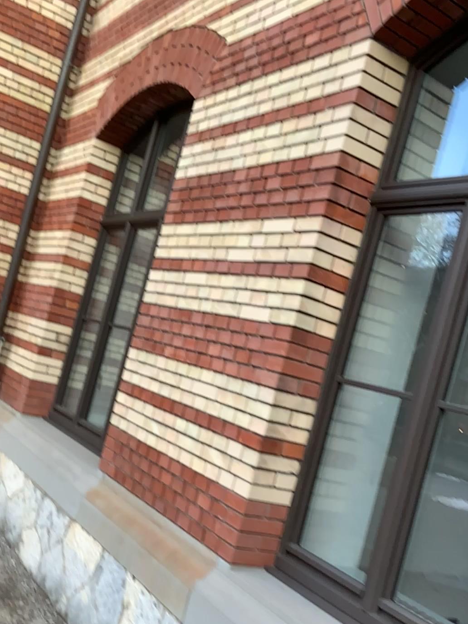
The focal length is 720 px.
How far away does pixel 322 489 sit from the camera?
333 cm

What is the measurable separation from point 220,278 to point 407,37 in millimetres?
1390

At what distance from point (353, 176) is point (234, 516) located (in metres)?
1.57

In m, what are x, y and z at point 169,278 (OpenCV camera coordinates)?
(-0.37, -0.19, 4.15)

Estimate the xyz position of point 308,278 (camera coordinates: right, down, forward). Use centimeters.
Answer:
(33, -14, 319)

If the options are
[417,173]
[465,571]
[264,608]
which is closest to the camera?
[264,608]

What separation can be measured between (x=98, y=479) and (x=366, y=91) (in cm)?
269

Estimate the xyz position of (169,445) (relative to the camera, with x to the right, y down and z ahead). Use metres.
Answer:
(-0.33, 0.69, 3.70)

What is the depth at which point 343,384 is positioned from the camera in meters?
3.32

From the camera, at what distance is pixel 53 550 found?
14.4 feet

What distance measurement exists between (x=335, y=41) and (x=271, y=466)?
196cm

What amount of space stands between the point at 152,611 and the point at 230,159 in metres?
2.32

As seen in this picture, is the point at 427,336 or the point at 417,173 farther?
the point at 417,173

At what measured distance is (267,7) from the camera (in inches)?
160

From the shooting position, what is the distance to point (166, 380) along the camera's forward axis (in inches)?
153

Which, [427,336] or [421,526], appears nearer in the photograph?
[427,336]

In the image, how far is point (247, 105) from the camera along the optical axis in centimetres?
394

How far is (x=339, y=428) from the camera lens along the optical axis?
335 centimetres

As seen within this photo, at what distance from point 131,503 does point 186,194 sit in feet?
5.86

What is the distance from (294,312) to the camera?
3198mm

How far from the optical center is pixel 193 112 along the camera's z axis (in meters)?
4.51

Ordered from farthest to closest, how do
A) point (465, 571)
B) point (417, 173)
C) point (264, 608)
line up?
point (465, 571) → point (417, 173) → point (264, 608)
